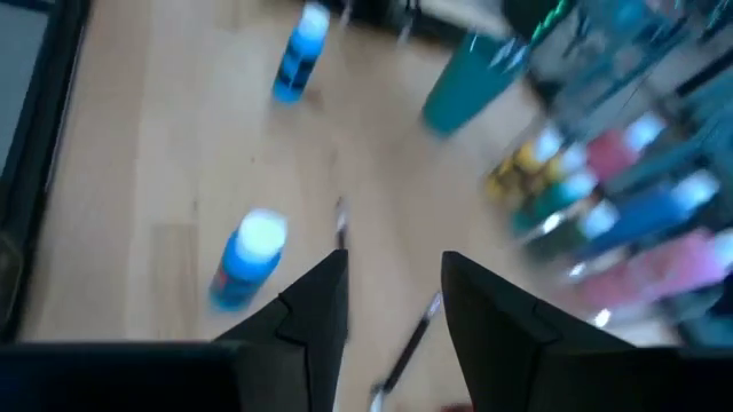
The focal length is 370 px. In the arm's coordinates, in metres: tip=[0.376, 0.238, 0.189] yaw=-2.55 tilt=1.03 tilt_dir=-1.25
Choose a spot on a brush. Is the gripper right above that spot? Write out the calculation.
Brush: at (409, 349)
Spot straight below the gripper: (263, 381)
Offset right in the picture ≈ 0.119 m
Offset up in the picture ≈ 0.034 m
Picture right, in the arm's axes = (cos(yaw), sin(yaw)) = (cos(-2.55), sin(-2.55)) = (-0.830, -0.558)
Picture up, in the arm's axes = (-sin(yaw), cos(yaw)) = (0.558, -0.830)
Move = offset right × picture right + offset up × picture up = 0.119 × (-0.830, -0.558) + 0.034 × (0.558, -0.830) = (-0.080, -0.095) m
New position = tip + move = (0.376, 0.238) + (-0.080, -0.095) = (0.296, 0.143) m
Distance to move = √((-0.080)² + (-0.095)²) = 0.124 m
Lined up (within 0.02 m)? 0.124 ≥ 0.02, so no
